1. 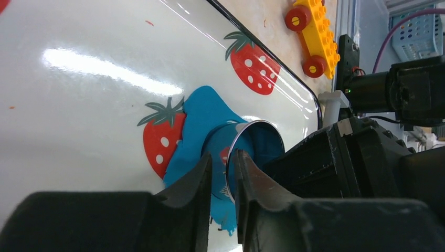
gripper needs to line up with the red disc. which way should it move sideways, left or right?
Right
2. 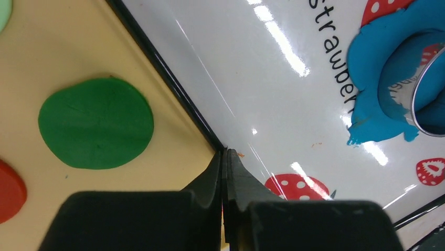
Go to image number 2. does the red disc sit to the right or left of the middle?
Left
